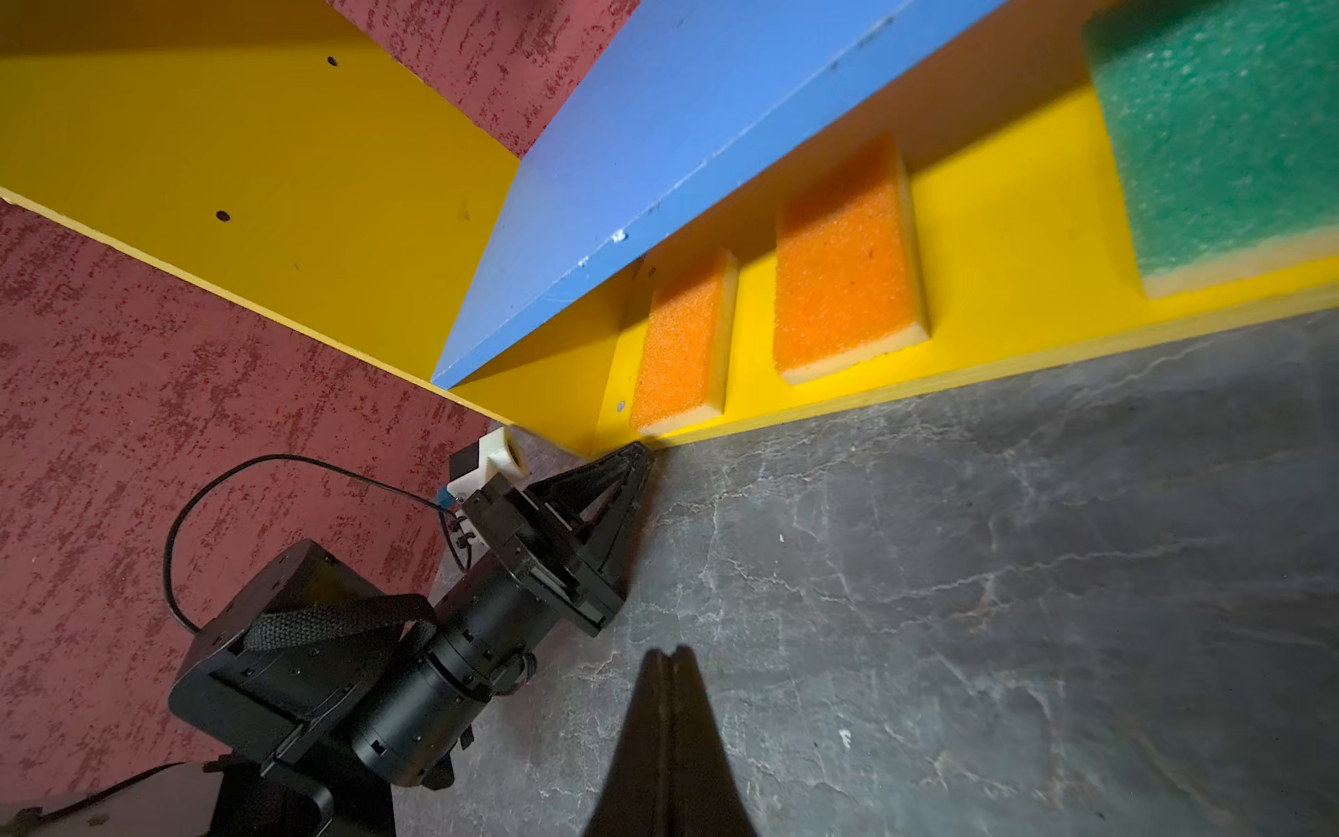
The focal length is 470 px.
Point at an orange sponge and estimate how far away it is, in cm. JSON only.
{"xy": [848, 277], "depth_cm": 22.4}
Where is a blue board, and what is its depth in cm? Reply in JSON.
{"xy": [718, 82], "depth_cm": 14.5}
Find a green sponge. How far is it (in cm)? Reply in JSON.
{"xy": [1215, 77], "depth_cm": 14.5}
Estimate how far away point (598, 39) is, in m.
0.421
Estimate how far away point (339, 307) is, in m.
0.288
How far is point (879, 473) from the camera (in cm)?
21.1
